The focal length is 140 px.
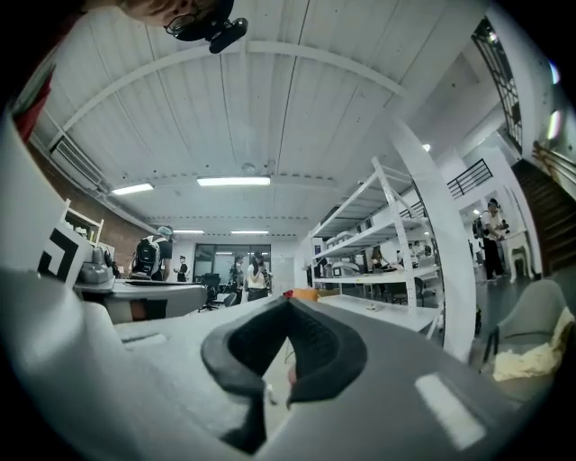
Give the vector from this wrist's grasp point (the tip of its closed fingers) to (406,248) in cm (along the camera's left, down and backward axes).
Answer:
(-80.7, 7.7, -65.1)

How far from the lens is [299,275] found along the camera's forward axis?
17.388ft

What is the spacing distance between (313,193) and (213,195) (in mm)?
2373

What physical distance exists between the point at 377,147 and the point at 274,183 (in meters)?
1.934

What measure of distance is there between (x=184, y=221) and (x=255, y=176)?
11.992ft

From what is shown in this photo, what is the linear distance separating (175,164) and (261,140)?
5.386 ft

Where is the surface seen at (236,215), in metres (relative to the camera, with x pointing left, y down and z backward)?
(1.633, -0.437, -3.947)

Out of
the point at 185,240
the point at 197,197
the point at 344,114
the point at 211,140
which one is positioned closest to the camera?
the point at 344,114

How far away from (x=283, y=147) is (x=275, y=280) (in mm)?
4591

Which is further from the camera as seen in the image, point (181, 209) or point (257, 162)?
point (181, 209)

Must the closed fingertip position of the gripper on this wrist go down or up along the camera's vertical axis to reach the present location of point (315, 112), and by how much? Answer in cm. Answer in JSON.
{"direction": "up", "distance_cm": 153.5}

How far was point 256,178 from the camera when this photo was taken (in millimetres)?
2001

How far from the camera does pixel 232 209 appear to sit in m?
3.601

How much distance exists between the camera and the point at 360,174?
2.401 m

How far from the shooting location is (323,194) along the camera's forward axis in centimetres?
318.4

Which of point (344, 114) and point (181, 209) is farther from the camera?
point (181, 209)

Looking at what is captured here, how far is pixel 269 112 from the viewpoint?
1350 millimetres

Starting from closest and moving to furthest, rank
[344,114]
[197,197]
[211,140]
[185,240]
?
[344,114] → [211,140] → [197,197] → [185,240]

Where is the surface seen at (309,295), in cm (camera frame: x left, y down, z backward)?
(-27.4, 93.6, -180.3)

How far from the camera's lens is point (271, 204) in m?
3.506

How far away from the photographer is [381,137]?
162.5 centimetres

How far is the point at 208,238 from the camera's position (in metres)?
5.077

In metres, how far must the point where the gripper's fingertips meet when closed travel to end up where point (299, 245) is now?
5.695

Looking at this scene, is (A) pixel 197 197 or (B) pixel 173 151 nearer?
(B) pixel 173 151

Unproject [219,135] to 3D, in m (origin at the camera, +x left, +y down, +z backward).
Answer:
(1.003, -1.341, -1.562)

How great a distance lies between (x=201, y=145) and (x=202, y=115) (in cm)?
50.7

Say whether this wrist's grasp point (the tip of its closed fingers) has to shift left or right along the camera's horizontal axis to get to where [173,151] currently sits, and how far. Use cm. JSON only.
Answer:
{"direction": "left", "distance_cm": 188.7}
